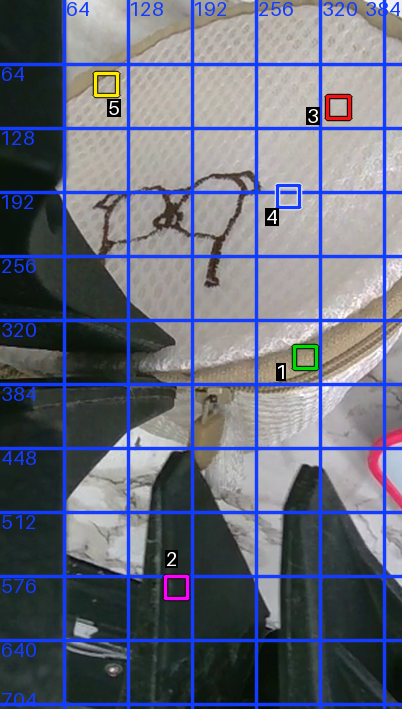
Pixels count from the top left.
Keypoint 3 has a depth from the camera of 16.1 centimetres.
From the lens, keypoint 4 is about 15.1 centimetres away.
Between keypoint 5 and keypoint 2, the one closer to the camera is keypoint 2.
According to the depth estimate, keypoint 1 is 12.8 centimetres from the camera.
